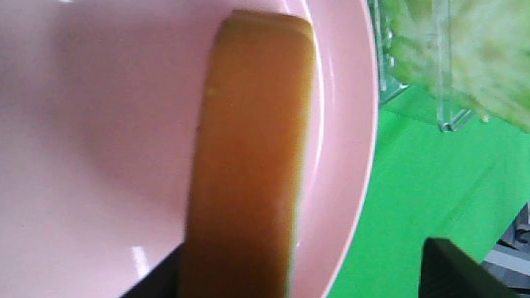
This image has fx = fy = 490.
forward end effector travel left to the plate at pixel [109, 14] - 5.6 cm.
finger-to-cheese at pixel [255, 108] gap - 6.0 cm.
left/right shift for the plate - 6.2 cm left.
